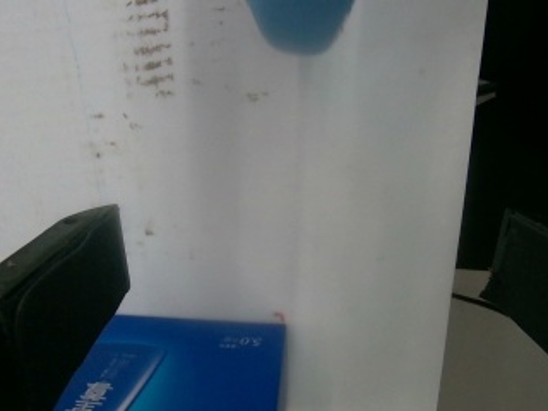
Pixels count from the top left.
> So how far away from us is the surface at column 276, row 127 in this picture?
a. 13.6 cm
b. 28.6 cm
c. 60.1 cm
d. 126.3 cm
b
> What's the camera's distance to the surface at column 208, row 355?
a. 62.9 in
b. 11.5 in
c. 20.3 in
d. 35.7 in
b
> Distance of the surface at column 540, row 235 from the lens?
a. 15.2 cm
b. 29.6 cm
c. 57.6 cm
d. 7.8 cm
d
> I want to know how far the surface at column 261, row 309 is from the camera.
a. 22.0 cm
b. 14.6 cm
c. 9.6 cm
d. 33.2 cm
d
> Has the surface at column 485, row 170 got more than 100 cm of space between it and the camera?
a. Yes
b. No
b
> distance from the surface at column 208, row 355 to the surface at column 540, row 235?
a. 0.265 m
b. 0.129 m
a
